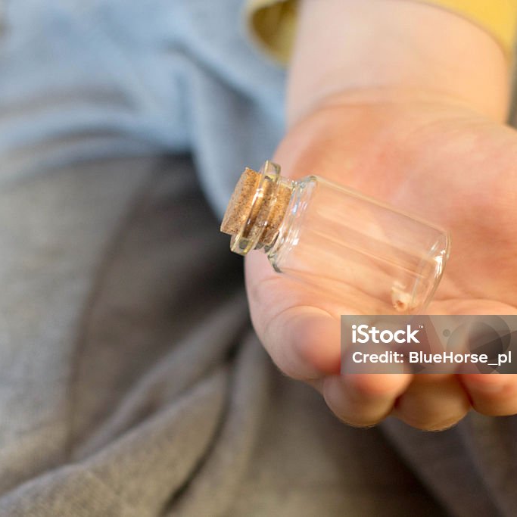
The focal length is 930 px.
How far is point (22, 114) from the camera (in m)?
0.23
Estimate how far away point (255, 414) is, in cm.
19.2
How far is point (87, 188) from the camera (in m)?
0.23
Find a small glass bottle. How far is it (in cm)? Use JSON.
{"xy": [337, 240], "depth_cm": 18.0}
